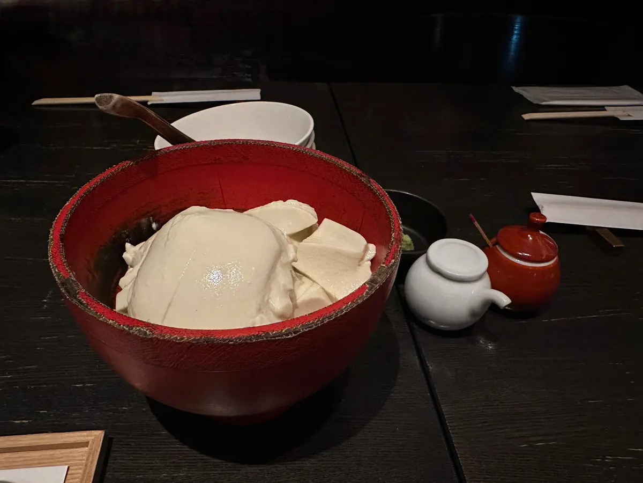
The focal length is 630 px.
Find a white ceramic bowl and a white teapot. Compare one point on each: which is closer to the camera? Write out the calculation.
White ceramic bowl: at (247, 123), depth ~ 63.8 cm
White teapot: at (450, 286), depth ~ 45.0 cm
Comparison: 45.0 < 63.8
Closer to the camera: white teapot
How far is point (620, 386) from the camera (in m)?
0.433
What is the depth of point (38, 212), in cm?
56.0
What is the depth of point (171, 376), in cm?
32.2
